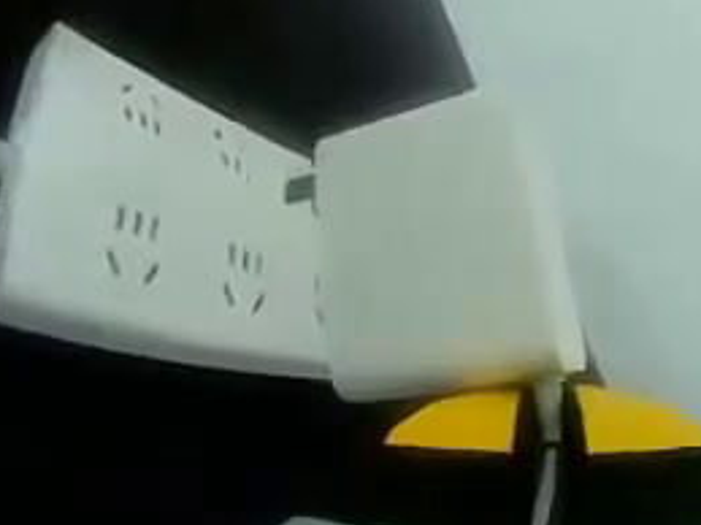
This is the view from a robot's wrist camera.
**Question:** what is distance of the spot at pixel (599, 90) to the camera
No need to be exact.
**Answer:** 578mm

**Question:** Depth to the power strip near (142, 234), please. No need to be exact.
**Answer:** 173mm

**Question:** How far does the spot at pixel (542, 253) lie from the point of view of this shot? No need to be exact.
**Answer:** 115mm

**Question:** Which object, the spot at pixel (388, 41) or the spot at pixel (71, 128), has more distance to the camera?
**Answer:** the spot at pixel (388, 41)

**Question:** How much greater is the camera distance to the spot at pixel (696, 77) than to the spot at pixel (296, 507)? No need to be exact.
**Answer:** 297mm

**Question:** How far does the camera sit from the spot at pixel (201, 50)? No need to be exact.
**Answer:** 272mm

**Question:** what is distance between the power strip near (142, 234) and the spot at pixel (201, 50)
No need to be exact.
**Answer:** 138mm

